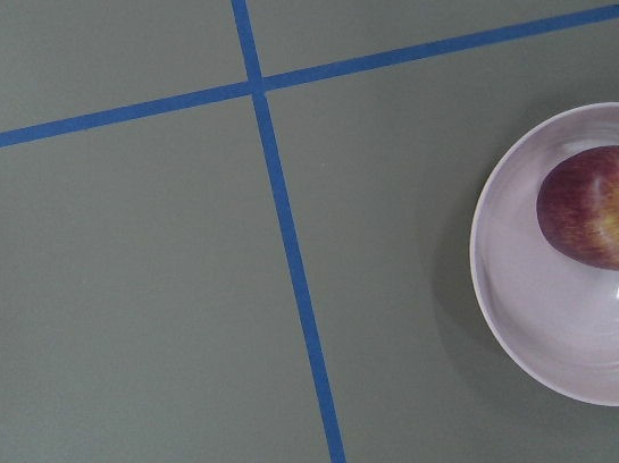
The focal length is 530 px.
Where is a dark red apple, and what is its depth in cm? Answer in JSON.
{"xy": [577, 204], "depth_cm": 31.0}
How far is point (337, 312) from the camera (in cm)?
36.8
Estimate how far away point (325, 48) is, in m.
0.37
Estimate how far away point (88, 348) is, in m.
0.36
